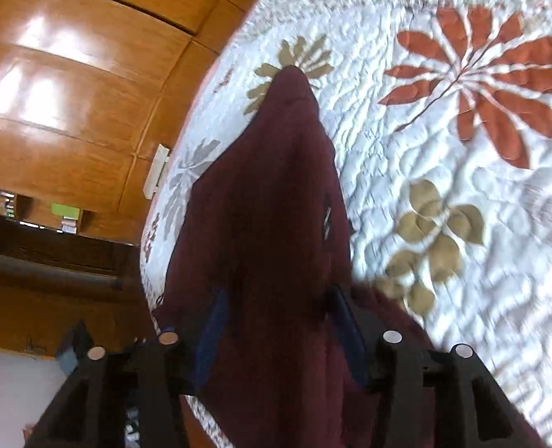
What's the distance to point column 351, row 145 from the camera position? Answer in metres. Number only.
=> 0.183
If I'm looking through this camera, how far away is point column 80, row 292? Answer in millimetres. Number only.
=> 2109
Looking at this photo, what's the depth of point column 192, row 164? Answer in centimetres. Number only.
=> 38.5
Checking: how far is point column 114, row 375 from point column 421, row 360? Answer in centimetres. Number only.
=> 10.3
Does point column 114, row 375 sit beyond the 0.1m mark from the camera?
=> no
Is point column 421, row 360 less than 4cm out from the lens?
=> no
